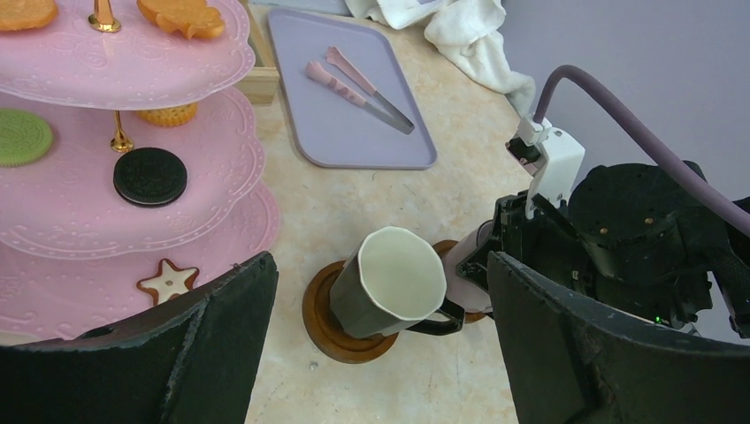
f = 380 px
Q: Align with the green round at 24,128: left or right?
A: Left.
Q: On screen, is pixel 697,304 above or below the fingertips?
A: Below.
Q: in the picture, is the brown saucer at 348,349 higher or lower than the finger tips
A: Lower.
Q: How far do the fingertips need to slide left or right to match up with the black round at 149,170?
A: Left by 6.4 inches.
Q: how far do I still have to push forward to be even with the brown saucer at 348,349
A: 2.3 inches.
